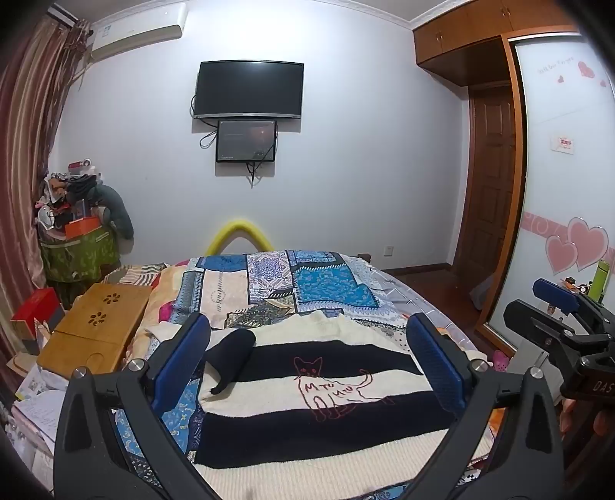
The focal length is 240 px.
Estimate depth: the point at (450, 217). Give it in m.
2.15 m
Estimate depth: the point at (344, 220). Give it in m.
1.85 m
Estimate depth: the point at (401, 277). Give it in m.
2.11 m
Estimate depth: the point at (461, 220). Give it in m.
2.08 m
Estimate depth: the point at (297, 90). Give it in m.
1.37 m
